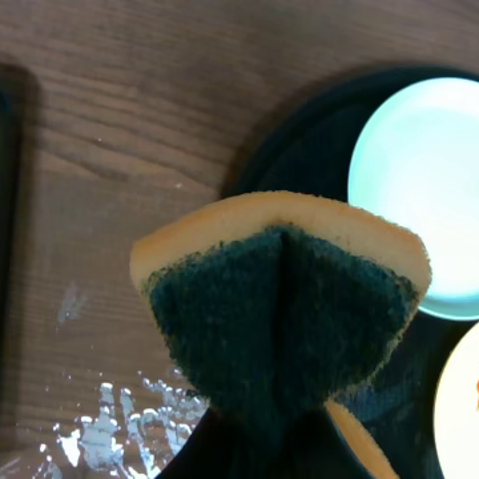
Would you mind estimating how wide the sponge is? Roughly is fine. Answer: 4 centimetres
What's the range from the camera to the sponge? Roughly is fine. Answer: 7 centimetres
